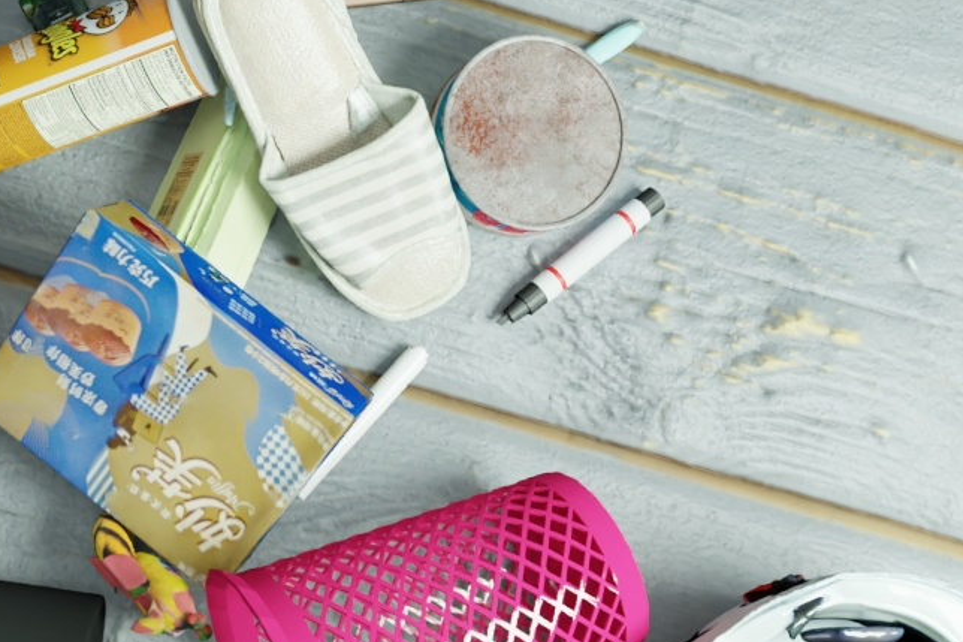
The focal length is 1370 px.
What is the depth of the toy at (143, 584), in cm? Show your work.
Edges: (104, 515), (177, 634)
True span across the view ≈ 8.9 cm
Span in the image = √((177 − 104)² + (634 − 515)²) = 140 px
Depth = focal length × true span / span in the image = 1370 × 8.9 / 140 = 87.1 cm
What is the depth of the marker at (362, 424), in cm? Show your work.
Edges: (423, 347), (297, 493)
True span across the view ≈ 13.0 cm
Span in the image = √((423 − 297)² + (493 − 347)²) = 193 px
Depth = focal length × true span / span in the image = 1370 × 13.0 / 193 = 92.3 cm
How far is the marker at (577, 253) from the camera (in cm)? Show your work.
Edges: (500, 322), (660, 194)
True span across the view ≈ 14.2 cm
Span in the image = √((660 − 500)² + (322 − 194)²) = 205 px
Depth = focal length × true span / span in the image = 1370 × 14.2 / 205 = 94.9 cm
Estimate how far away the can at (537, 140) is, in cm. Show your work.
Edges: (537, 36), (537, 233)
True span across the view ≈ 13.4 cm
Span in the image = 233 − 36 = 197 px
Depth = focal length × true span / span in the image = 1370 × 13.4 / 197 = 93.2 cm
